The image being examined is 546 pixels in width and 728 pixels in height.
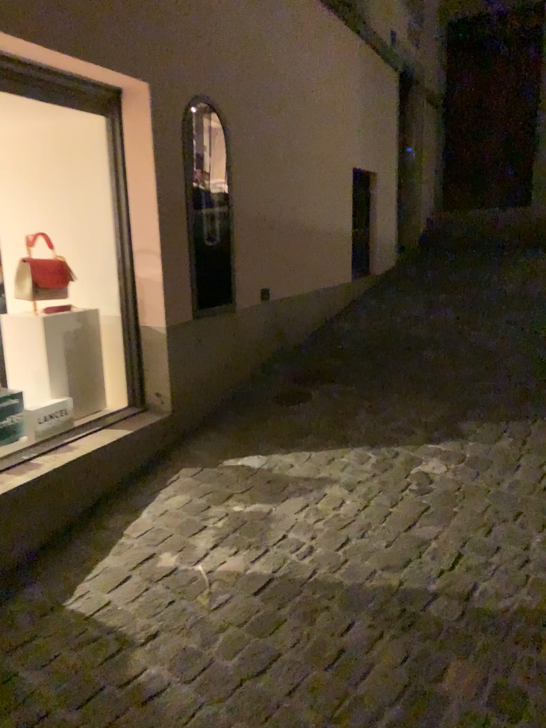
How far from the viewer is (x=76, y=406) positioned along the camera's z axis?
9.14ft

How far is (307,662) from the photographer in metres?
1.56

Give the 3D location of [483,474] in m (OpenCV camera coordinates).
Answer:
(0.83, 0.47, 2.36)

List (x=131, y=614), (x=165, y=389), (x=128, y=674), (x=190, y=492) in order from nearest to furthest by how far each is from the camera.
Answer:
(x=128, y=674)
(x=131, y=614)
(x=190, y=492)
(x=165, y=389)

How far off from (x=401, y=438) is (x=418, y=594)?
1.03 meters

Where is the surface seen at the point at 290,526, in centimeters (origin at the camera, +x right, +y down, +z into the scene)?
(7, 61, 215)

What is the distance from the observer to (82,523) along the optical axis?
227 cm

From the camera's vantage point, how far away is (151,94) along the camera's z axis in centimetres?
262

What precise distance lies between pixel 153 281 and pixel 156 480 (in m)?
0.91

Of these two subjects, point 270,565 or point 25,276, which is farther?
point 25,276

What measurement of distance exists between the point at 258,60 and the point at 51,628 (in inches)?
123

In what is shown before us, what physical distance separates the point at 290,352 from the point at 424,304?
4.80 ft

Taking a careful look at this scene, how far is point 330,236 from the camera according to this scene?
188 inches

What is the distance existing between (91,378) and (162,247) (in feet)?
2.31

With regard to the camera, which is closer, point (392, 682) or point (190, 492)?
point (392, 682)

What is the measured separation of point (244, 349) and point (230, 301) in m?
0.34

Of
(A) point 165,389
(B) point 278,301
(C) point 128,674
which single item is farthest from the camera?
(B) point 278,301

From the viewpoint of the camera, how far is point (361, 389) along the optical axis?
3.28 metres

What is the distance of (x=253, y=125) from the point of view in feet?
11.5

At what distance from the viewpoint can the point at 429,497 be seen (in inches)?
88.3

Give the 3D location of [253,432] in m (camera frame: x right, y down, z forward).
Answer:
(-0.09, 0.37, 2.91)

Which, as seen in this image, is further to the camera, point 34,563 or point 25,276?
point 25,276

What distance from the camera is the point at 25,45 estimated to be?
209 cm
